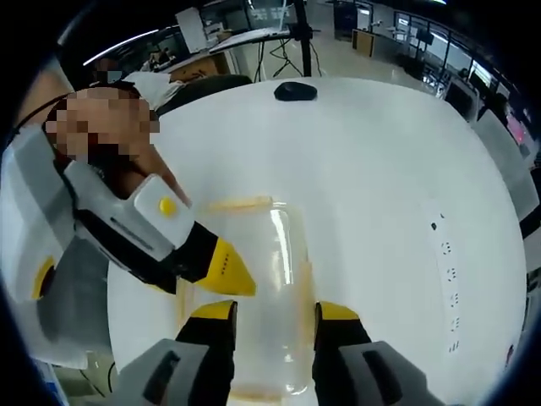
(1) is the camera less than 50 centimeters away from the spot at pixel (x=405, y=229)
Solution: Yes
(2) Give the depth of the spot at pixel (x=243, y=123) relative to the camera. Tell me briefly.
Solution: Looks like 32.8 centimeters.
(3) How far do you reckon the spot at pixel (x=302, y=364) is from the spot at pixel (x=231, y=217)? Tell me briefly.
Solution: Close to 21.0 centimeters.
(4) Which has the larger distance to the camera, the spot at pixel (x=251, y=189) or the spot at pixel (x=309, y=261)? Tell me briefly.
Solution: I think the spot at pixel (x=251, y=189).
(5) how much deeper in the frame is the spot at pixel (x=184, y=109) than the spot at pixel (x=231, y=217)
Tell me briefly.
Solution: Around 18.2 centimeters, I think.
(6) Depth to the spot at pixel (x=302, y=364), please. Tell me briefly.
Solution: Approximately 14.9 centimeters.
